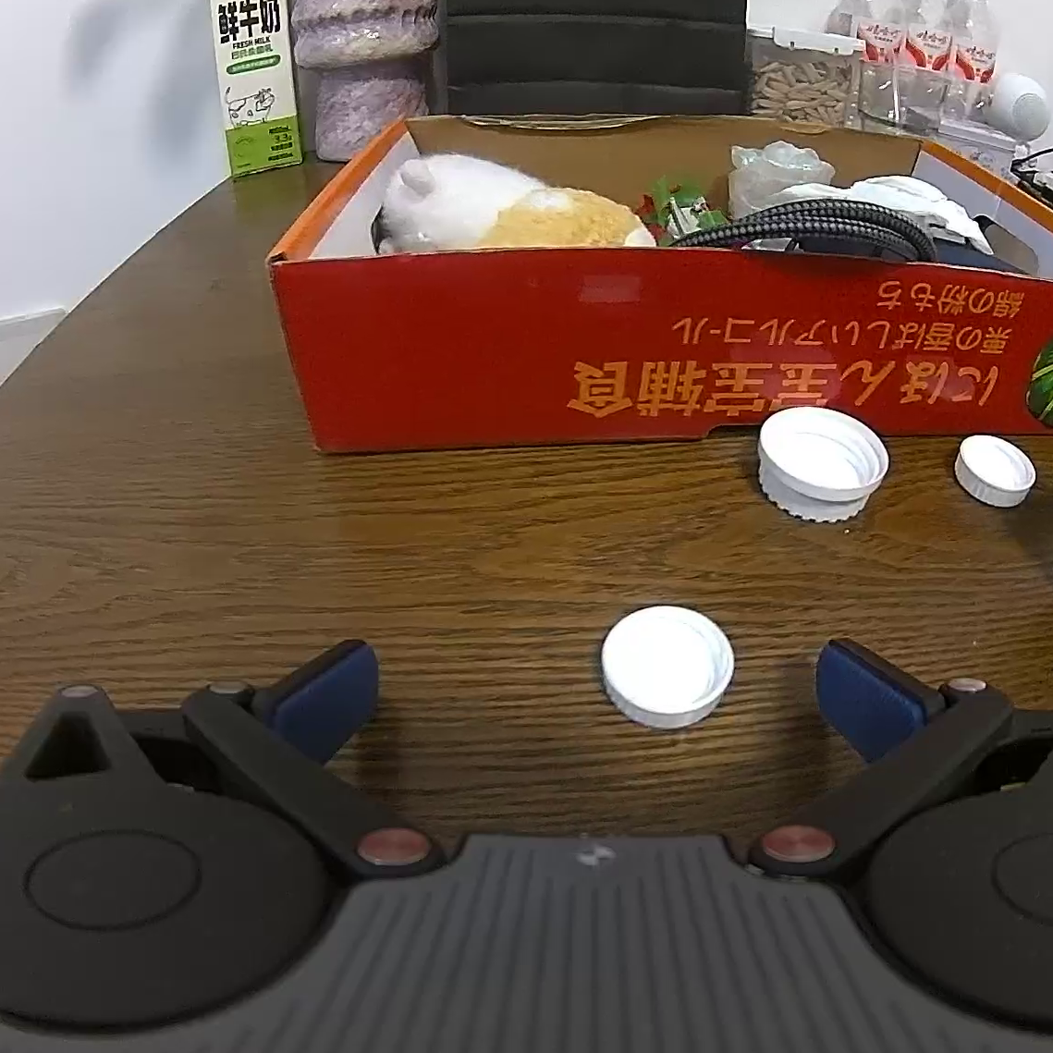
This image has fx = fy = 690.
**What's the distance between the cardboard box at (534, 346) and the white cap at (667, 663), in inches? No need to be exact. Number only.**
4

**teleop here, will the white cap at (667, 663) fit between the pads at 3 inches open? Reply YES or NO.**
YES.

